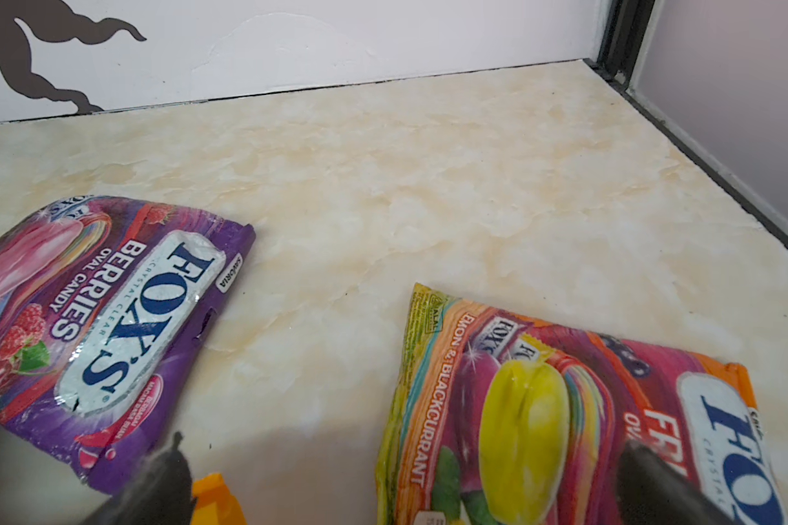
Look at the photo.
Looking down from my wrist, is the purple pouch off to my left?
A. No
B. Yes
B
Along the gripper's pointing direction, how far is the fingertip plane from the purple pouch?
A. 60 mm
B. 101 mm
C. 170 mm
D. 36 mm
B
